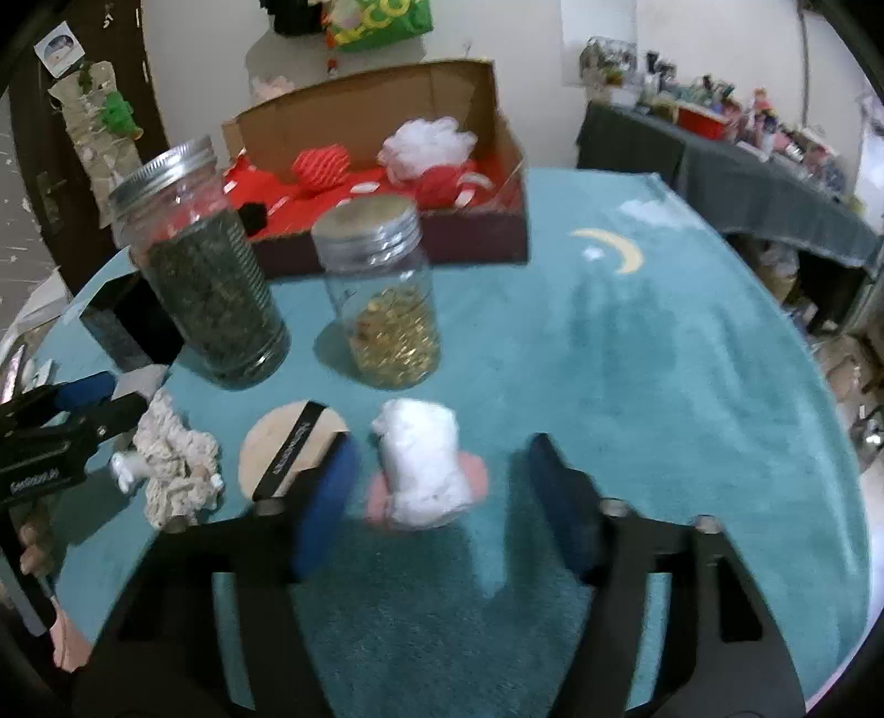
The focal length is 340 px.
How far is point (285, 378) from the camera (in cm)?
16.7
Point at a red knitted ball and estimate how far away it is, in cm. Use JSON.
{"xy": [324, 168], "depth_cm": 33.0}
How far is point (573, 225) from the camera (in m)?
0.25
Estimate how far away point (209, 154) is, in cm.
10.3
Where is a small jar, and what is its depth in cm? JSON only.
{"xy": [379, 283], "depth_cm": 11.8}
